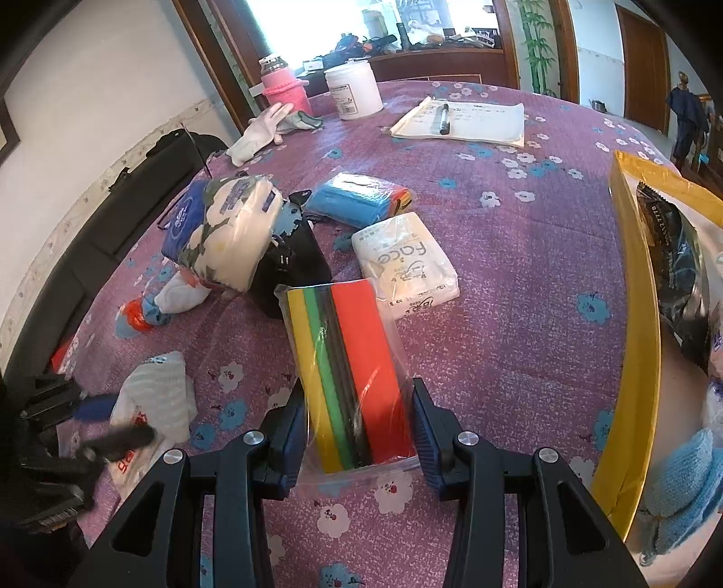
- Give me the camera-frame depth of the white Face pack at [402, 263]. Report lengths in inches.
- Its depth is about 5.9 inches.
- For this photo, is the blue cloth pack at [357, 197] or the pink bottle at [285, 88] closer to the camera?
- Looks like the blue cloth pack.
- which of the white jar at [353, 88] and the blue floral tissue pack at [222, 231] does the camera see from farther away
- The white jar, it's more distant.
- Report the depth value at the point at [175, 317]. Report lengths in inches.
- Roughly 8.5 inches from the viewpoint.
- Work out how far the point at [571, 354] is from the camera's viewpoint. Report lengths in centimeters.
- Roughly 10.7 centimeters from the viewpoint.
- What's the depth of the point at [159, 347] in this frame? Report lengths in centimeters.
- 20.1 centimeters from the camera.
